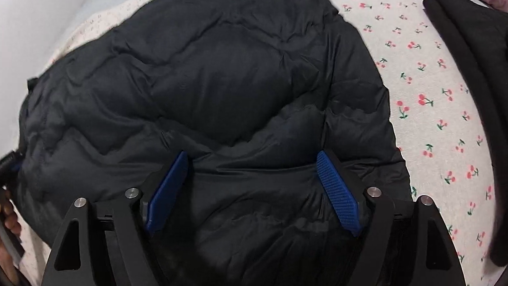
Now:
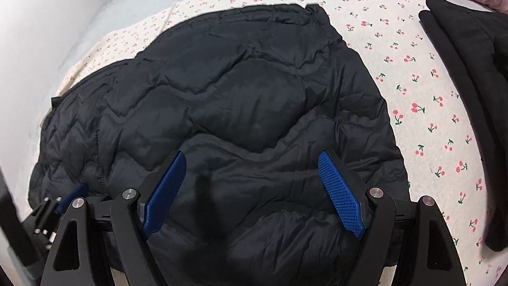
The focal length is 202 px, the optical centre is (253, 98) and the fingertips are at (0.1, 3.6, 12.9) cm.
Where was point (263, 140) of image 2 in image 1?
[236, 130]
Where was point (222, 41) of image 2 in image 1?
[197, 8]
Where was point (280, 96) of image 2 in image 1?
[259, 75]
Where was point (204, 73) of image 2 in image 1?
[169, 40]
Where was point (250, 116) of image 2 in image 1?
[222, 98]
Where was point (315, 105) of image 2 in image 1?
[302, 92]
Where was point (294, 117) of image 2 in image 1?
[276, 105]
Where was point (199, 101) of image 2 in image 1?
[161, 74]
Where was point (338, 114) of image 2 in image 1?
[328, 104]
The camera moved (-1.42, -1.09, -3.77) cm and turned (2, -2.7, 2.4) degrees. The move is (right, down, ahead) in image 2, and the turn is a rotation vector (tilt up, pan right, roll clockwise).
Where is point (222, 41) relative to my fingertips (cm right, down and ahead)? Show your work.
In image 1: (197, 8)
Lens distortion: too large to triangulate
Depth by eye ≈ 19.7 cm
Right of the camera ≈ -3.2 cm
Down from the camera ≈ -5.8 cm
From the fingertips = (right, down, depth) − fingertips = (-3.2, -5.8, 19.7) − (0.1, 3.6, 12.9) = (-3.3, -9.4, 6.8) cm
Would closing now pinch that exact spot? no
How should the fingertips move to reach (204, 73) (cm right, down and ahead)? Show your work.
In image 1: (169, 40)
Lens distortion: too large to triangulate
Depth by eye ≈ 17.2 cm
Right of the camera = (x − centre x) × depth / focal length = (204 − 253) × 17.2 / 202 = -4.2 cm
Down from the camera = (y − centre y) × depth / focal length = (73 − 98) × 17.2 / 202 = -2.1 cm
From the fingertips = (right, down, depth) − fingertips = (-4.2, -2.1, 17.2) − (0.1, 3.6, 12.9) = (-4.3, -5.7, 4.3) cm
Would closing now pinch that exact spot? no
